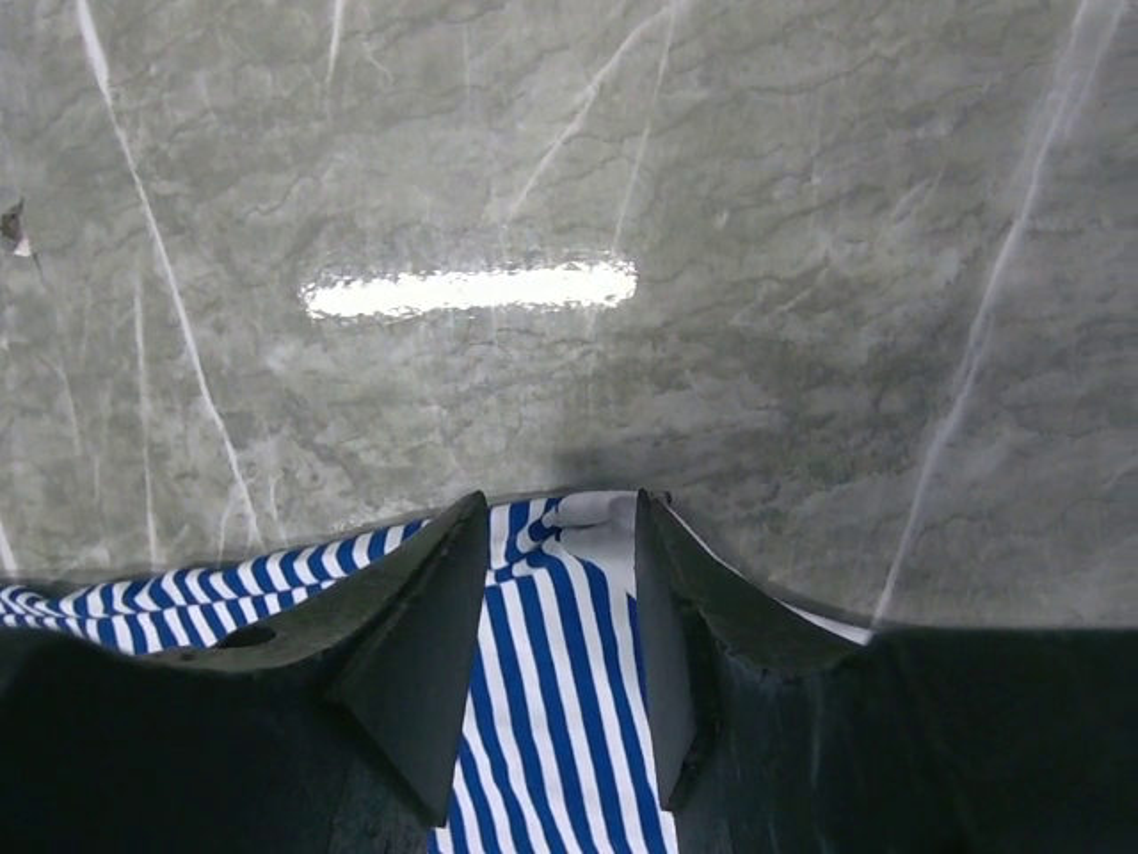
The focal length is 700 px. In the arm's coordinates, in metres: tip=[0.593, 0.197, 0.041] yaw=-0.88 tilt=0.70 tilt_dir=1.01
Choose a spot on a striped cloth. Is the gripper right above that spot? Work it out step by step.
Striped cloth: pixel (555, 774)
Going straight down, the gripper lands at: (582, 484)
Offset right in the image ~ -0.008 m
Offset up in the image ~ -0.082 m
Image right, in the arm's axes = (cos(yaw), sin(yaw)) = (cos(-0.88), sin(-0.88)) = (0.637, -0.771)
Image up, in the arm's axes = (-sin(yaw), cos(yaw)) = (0.771, 0.637)
Move = offset right * image right + offset up * image up = -0.008 * (0.637, -0.771) + (-0.082) * (0.771, 0.637) = (-0.068, -0.046) m
Goal = tip + move = (0.593, 0.197) + (-0.068, -0.046) = (0.525, 0.151) m
Length of the move = sqrt((-0.068)**2 + (-0.046)**2) = 0.082 m
Lined up (within 0.02 m)? 0.082 >= 0.02, so no
